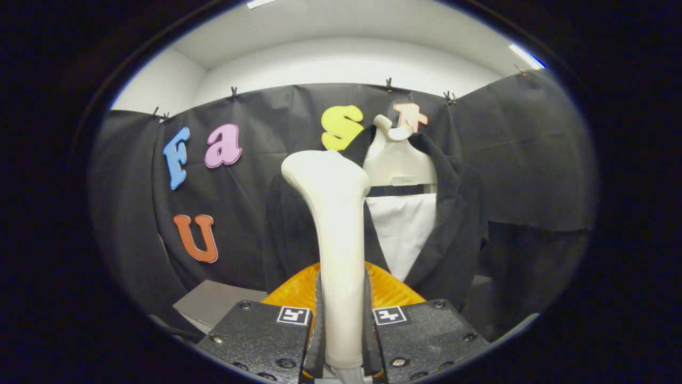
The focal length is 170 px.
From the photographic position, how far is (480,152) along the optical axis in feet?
1.883

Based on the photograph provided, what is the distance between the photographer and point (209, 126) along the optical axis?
52.9cm

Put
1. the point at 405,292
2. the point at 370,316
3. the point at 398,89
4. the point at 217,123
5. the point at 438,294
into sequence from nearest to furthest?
1. the point at 370,316
2. the point at 405,292
3. the point at 438,294
4. the point at 217,123
5. the point at 398,89

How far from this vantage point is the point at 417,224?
221 mm

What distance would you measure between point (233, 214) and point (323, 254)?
65.0 centimetres

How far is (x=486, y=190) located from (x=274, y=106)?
0.994 meters

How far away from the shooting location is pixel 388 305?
7.3cm

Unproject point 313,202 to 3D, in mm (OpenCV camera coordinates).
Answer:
(-24, 7, 126)

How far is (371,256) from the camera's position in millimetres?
186

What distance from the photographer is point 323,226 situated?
0.389 ft

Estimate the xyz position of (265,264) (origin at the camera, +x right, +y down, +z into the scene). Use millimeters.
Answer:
(-117, 116, 211)

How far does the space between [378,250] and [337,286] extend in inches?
4.15

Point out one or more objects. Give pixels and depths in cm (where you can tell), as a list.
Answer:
- cream hanger (400,157)
- white panel (402,229): 22.0 cm
- garment steamer (338,229): 11.5 cm
- dark jacket (453,224): 20.4 cm

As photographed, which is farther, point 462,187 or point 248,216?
point 248,216

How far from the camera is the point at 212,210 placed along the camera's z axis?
56.8 cm

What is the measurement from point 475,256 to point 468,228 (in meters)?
0.068

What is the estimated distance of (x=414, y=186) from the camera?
234 millimetres

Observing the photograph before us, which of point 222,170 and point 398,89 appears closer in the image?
point 222,170
